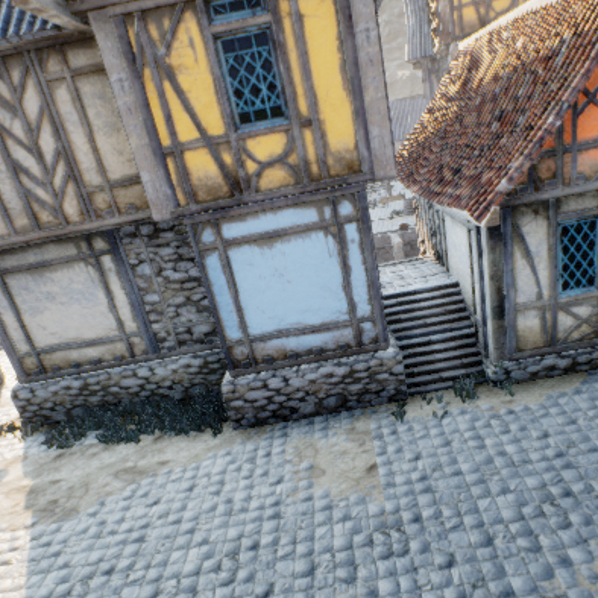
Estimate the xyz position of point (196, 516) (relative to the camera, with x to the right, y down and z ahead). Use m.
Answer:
(-1.51, 3.27, 7.16)

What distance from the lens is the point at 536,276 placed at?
320 inches

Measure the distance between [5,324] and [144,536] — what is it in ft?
19.9

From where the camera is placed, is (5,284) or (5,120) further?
(5,284)

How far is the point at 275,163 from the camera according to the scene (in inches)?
316

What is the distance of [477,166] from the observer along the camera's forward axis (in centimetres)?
813

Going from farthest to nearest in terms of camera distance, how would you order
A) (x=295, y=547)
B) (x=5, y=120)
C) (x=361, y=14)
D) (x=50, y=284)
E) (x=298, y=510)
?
1. (x=50, y=284)
2. (x=5, y=120)
3. (x=361, y=14)
4. (x=298, y=510)
5. (x=295, y=547)

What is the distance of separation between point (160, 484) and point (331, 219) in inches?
208

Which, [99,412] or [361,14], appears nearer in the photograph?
[361,14]

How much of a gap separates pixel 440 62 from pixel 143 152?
61.3ft

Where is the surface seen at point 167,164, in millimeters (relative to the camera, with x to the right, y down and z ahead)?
(-2047, -2095, 8079)

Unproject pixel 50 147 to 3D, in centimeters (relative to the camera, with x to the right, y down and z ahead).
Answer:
(-423, -256, 895)

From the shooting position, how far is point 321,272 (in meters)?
8.46

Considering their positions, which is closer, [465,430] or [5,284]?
[465,430]

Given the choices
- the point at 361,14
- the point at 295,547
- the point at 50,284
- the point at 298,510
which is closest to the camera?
the point at 295,547

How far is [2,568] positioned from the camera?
7064mm

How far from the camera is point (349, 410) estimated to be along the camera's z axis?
8.99 meters

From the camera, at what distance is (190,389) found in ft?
35.4

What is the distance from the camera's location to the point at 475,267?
8.71m

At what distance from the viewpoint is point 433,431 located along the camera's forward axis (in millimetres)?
7804

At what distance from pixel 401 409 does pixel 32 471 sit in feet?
23.2

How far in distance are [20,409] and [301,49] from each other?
9.40m

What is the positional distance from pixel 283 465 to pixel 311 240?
3.77 metres
